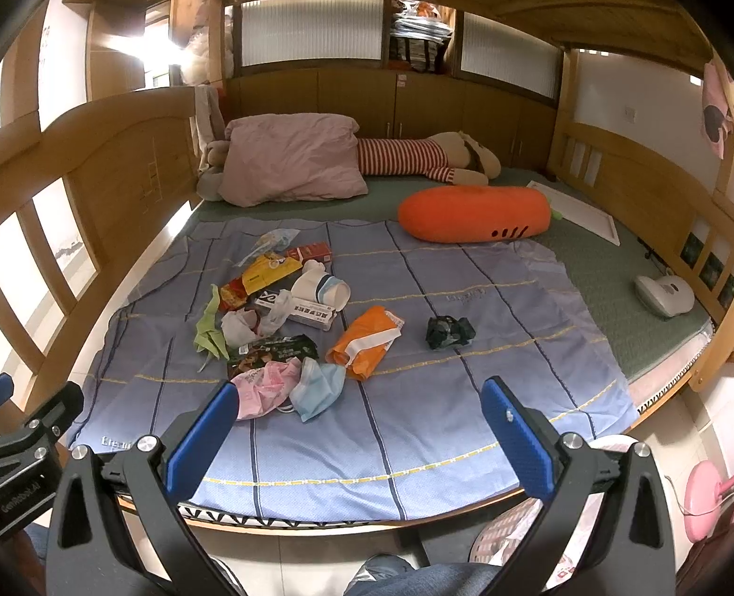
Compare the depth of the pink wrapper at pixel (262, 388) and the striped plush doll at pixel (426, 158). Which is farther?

The striped plush doll

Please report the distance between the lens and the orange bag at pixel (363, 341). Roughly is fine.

0.40 m

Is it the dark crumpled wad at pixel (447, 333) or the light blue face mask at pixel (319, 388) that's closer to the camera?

The light blue face mask

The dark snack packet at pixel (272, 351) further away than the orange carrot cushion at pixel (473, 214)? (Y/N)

N

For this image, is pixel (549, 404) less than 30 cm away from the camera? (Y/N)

N

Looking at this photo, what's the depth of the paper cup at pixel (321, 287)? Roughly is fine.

0.50 m

